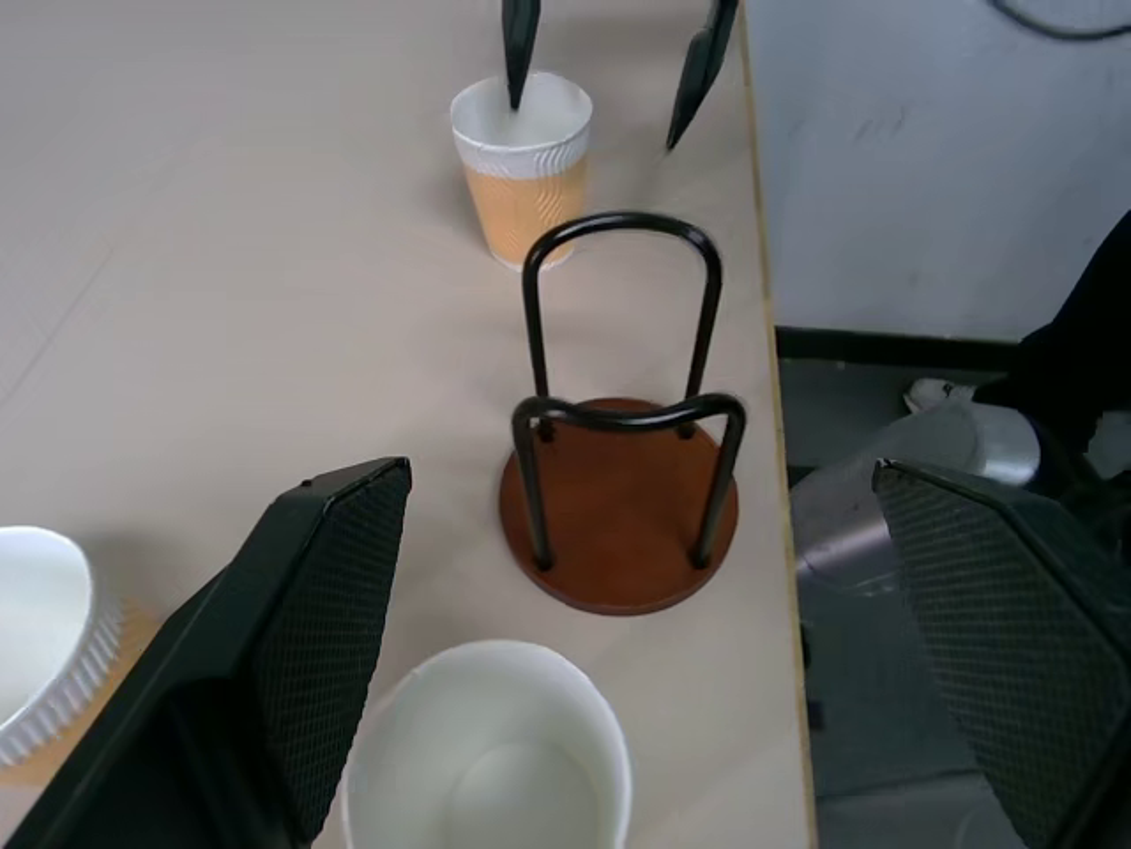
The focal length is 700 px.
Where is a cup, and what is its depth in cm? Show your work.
Location: (523, 154)
Endpoints: (468, 184), (585, 149)
Size in pixels = √((585 - 468)² + (184 - 149)²) = 122 px
Real size ≈ 6.3 cm
Depth = focal length × real size / size in pixels = 700 × 6.3 / 122 = 36.1 cm
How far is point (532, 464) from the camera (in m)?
0.239
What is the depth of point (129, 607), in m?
0.236
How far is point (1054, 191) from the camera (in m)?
0.841
